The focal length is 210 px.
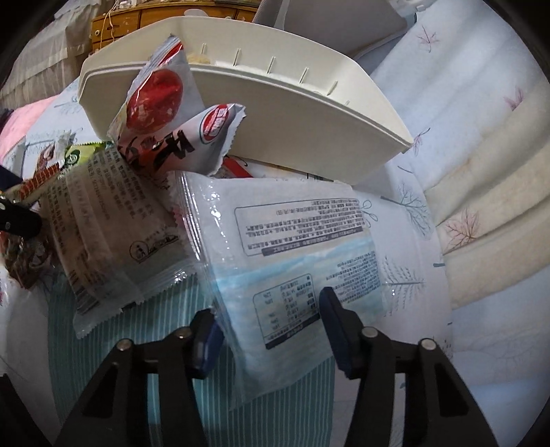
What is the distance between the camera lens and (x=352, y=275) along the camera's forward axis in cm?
13.1

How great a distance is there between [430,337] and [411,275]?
0.285 ft

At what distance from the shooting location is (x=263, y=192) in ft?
0.364

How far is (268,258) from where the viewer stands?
10.2 centimetres

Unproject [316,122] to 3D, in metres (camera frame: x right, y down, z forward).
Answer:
(0.030, -0.084, 0.136)

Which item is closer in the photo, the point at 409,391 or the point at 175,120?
the point at 409,391

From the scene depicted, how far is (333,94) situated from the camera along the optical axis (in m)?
0.296

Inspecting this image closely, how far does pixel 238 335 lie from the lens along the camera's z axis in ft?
0.287

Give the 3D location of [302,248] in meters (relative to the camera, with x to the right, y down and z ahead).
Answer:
(0.015, 0.006, 0.113)

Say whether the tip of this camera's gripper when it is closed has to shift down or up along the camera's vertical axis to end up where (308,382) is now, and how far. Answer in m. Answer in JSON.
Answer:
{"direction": "down", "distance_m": 0.071}

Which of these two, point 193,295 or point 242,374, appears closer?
point 242,374

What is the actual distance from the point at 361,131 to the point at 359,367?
0.506ft

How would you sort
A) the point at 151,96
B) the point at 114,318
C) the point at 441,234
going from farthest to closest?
the point at 441,234
the point at 114,318
the point at 151,96

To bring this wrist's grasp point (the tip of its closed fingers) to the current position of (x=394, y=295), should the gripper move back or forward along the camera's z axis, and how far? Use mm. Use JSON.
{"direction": "forward", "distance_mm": 56}

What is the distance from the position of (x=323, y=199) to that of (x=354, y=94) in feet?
0.754

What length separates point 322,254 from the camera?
0.394 ft

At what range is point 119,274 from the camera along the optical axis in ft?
0.293

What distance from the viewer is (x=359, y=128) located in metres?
0.136

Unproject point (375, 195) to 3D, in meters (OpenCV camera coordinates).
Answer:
(0.121, -0.051, 0.233)

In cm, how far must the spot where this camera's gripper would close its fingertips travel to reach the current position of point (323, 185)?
7.7

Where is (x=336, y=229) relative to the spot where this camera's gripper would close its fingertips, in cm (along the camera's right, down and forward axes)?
(3.7, -4.1, 0.1)

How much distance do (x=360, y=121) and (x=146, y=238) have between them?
16.0 cm

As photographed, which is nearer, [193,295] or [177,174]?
[177,174]

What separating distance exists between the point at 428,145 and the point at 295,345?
0.381 meters

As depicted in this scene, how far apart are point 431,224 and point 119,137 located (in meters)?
0.376

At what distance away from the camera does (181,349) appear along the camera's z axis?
6.4 centimetres

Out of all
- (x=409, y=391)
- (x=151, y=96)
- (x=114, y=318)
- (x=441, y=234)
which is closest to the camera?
(x=409, y=391)
